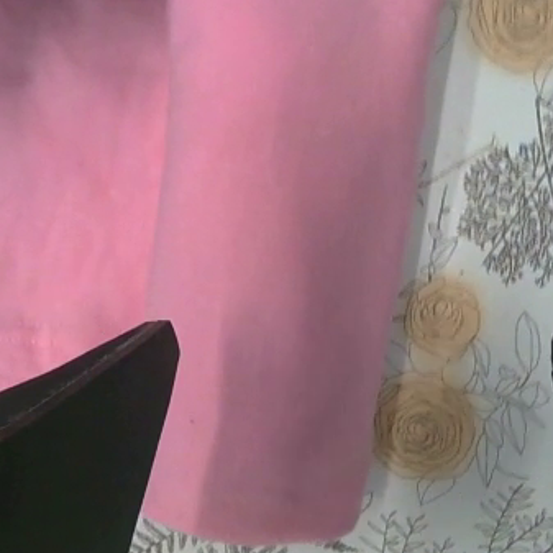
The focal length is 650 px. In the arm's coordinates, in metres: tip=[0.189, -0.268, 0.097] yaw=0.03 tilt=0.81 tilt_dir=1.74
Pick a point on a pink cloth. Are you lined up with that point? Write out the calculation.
Pink cloth: at (43, 219)
Where the gripper would land if lowered straight down: (388, 306)
Error right in the picture ≈ -0.126 m
Error up in the picture ≈ 0.027 m
Picture right, in the arm's axes = (cos(yaw), sin(yaw)) = (cos(0.03), sin(0.03)) = (1.000, 0.030)
Picture up, in the arm's axes = (-sin(yaw), cos(yaw)) = (-0.030, 1.000)
Move = error right · picture right + error up · picture up = -0.126 · (1.000, 0.030) + 0.027 · (-0.030, 1.000) = (-0.127, 0.023) m
Target = tip + move = (0.189, -0.268) + (-0.127, 0.023) = (0.062, -0.245) m
Distance to move = √((-0.127)² + 0.023²) = 0.129 m
Lined up (within 0.02 m)? 0.129 ≥ 0.02, so no
